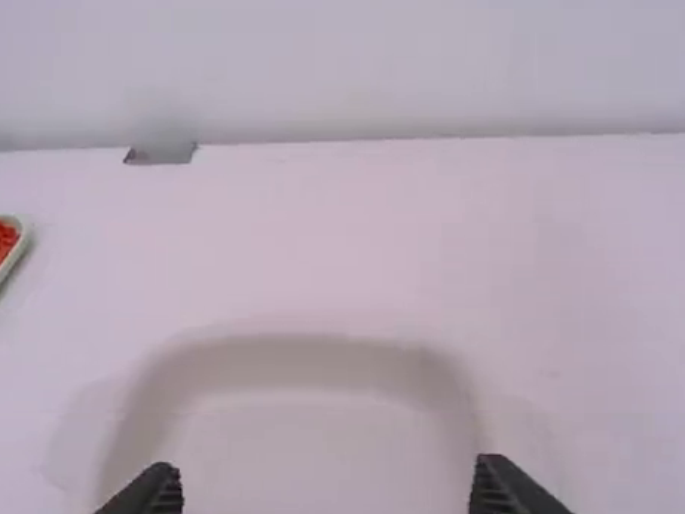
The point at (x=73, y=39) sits 20 in from the camera.
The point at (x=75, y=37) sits 20 in from the camera.
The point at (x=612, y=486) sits 11 in from the camera.
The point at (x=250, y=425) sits 13 in from the camera.
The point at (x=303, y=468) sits 12 in from the camera.
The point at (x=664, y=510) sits 11 in from the camera.
